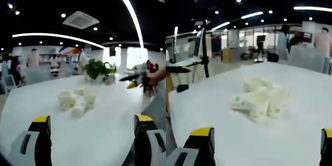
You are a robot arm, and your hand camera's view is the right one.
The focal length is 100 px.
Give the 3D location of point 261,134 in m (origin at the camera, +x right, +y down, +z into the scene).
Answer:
(0.033, 0.148, 0.258)

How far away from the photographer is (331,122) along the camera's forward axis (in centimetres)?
24.1

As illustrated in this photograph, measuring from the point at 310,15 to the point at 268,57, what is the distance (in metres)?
3.045

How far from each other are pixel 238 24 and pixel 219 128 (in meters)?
6.242

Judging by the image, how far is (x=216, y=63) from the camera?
5122 millimetres

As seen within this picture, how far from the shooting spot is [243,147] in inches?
8.66

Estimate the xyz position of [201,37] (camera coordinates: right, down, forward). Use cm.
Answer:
(-36.0, -33.1, 60.8)

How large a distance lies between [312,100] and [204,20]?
3.249 feet

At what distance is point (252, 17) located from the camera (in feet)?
15.778

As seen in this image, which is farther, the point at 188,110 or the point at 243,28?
the point at 243,28

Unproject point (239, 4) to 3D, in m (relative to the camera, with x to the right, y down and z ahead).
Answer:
(-0.596, -3.321, 3.253)

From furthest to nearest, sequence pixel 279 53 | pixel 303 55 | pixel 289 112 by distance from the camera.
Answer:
pixel 279 53 → pixel 303 55 → pixel 289 112

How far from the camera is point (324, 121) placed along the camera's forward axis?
0.256m

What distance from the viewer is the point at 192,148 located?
0.201ft

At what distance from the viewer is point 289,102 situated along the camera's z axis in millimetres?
402

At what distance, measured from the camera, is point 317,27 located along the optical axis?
3.464 m

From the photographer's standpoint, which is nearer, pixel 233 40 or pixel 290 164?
pixel 290 164

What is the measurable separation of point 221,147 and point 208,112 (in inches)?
6.83

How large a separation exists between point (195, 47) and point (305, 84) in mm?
971

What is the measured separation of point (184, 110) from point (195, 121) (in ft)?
0.371

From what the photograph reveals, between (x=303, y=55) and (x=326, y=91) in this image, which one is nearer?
(x=326, y=91)

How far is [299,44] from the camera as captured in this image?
2338 millimetres

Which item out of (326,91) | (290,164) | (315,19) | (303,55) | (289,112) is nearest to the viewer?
(290,164)
